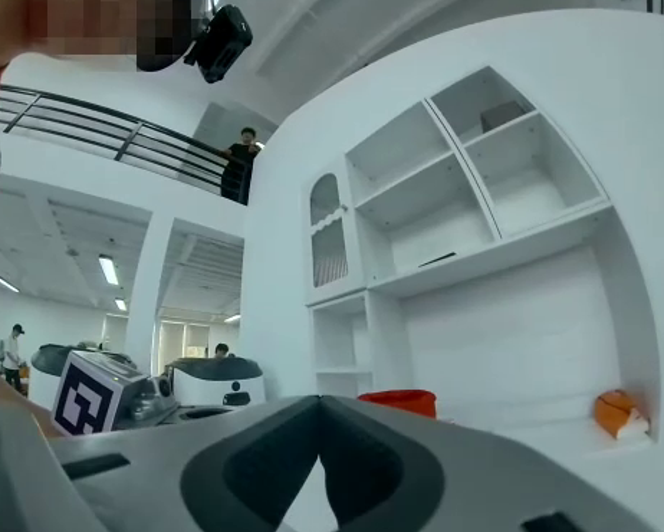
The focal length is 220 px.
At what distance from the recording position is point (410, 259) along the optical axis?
813 millimetres

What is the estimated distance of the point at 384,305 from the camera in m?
0.699

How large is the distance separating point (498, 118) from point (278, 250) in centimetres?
143.6

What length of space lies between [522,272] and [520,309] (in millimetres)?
111

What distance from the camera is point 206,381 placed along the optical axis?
0.880 m

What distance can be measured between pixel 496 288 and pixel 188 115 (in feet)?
12.750

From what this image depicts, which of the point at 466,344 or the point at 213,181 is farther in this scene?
the point at 213,181

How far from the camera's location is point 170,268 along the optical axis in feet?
8.920

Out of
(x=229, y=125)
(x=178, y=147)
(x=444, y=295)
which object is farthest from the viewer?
(x=229, y=125)

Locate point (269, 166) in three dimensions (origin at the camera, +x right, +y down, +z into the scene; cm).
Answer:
(-65.6, -107.3, 218.0)

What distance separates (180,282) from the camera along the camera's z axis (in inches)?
131.50

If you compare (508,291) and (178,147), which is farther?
(178,147)

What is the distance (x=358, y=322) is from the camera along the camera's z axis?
2.950ft

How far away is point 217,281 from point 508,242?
391.2 centimetres

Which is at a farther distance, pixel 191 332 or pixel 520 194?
pixel 191 332

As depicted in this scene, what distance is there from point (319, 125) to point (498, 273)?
165.1 cm

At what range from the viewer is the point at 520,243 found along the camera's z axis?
0.410m

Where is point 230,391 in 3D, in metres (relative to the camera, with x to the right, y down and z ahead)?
(-0.512, 0.629, 0.927)

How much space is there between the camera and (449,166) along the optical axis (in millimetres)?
588

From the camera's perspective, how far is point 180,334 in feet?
15.780

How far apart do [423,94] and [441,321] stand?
1.094 metres

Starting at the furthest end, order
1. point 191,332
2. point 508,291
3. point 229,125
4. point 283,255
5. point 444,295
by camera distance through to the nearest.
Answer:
point 191,332 → point 229,125 → point 283,255 → point 444,295 → point 508,291

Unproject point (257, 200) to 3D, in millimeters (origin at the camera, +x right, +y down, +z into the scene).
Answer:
(-758, -684, 2148)
